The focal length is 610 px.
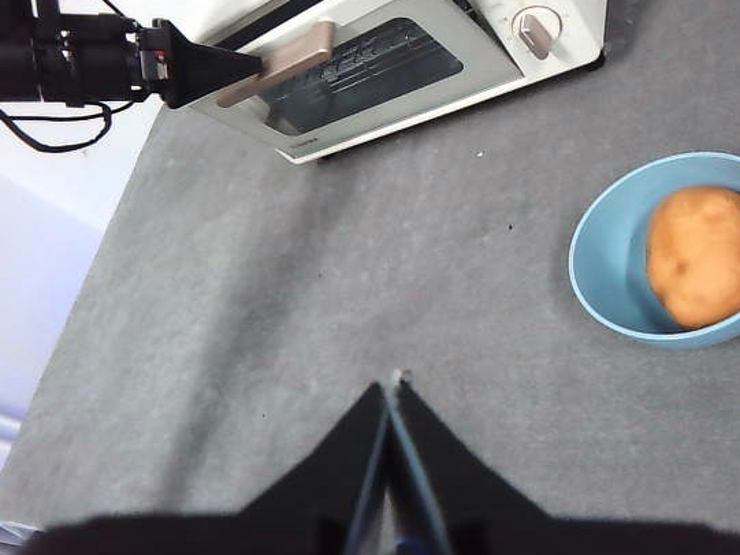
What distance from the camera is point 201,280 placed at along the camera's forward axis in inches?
30.49

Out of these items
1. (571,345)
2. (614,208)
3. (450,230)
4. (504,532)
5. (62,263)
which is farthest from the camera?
(62,263)

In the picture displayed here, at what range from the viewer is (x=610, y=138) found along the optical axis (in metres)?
0.472

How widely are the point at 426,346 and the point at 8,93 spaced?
357 millimetres

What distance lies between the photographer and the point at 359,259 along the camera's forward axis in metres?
0.599

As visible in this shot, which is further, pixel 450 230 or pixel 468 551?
pixel 450 230

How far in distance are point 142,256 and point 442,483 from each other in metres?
0.898

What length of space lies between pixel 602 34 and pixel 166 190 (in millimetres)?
708

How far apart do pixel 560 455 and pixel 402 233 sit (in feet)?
0.856

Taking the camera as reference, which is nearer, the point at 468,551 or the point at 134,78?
the point at 468,551

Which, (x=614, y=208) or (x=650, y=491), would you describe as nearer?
(x=650, y=491)

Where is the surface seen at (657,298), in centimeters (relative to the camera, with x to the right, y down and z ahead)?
(16.4, 1.2, 34.7)

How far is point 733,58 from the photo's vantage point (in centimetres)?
43.5

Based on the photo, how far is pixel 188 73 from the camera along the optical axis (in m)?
0.485

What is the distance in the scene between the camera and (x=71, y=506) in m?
0.720

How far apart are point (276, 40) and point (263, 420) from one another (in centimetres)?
33.5

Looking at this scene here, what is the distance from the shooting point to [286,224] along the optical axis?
710 millimetres

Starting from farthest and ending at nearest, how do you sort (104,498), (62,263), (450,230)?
(62,263)
(104,498)
(450,230)

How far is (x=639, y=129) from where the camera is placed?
1.506 ft

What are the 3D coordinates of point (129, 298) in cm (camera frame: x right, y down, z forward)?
(-33.7, 3.0, 88.1)

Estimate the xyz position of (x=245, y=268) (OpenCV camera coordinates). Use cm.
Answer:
(-14.5, -1.0, 72.4)

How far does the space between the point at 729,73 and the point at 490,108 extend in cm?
20.4

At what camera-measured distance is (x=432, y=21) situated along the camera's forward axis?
48.1cm
